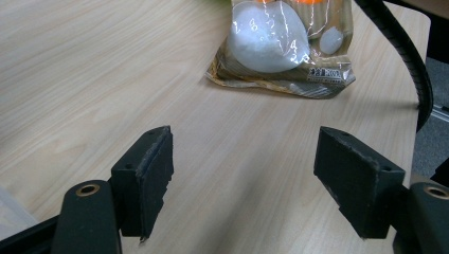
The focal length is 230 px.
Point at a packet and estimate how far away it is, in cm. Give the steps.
Location: (283, 51)
Edge pixels: (219, 49), (346, 49)
Apparent size = 346 − 219 = 127 px
Real size ≈ 13.0 cm
Distance = focal length × real size / apparent size = 230 × 13.0 / 127 = 23.5 cm
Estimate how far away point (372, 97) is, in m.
0.24
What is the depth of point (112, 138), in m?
0.19
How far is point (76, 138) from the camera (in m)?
0.19
